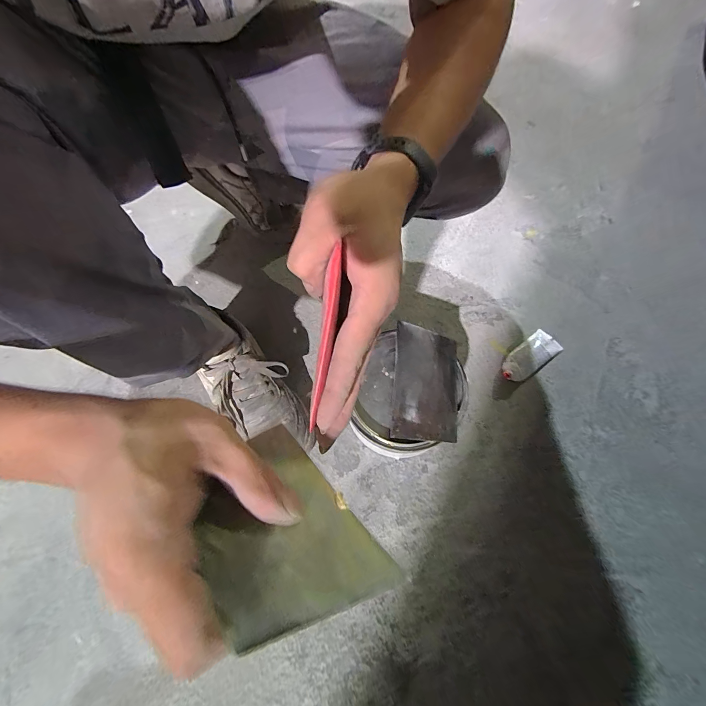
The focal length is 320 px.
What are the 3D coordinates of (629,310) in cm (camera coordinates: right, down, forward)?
(45.3, -6.9, 52.0)

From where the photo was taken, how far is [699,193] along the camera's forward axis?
590mm

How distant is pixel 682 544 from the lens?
0.395 m

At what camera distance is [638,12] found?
2.529ft

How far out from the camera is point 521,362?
48.5 cm

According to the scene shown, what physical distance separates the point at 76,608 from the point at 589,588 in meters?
0.640

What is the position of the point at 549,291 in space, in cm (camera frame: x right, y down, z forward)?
(33.4, -10.4, 54.1)

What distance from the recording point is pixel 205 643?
11.8 cm

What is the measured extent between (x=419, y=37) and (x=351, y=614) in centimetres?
59.4

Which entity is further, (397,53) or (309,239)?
(397,53)

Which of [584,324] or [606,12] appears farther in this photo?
[606,12]

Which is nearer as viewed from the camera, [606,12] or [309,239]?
[309,239]

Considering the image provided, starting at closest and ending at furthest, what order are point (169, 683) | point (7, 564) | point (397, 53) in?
point (397, 53) < point (169, 683) < point (7, 564)

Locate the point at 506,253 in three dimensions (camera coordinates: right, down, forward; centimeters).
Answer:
(27.6, -17.8, 57.3)

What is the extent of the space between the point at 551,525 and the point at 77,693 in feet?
1.984

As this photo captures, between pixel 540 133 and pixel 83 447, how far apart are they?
35.57 inches

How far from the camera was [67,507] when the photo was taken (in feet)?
1.488

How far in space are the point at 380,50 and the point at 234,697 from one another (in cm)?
72.1

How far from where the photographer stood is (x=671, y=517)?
0.406 meters

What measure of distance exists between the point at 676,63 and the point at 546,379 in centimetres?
79.4

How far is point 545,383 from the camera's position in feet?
1.595

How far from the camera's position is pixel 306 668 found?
36.8 centimetres

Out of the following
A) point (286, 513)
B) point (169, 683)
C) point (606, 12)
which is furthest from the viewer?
point (606, 12)
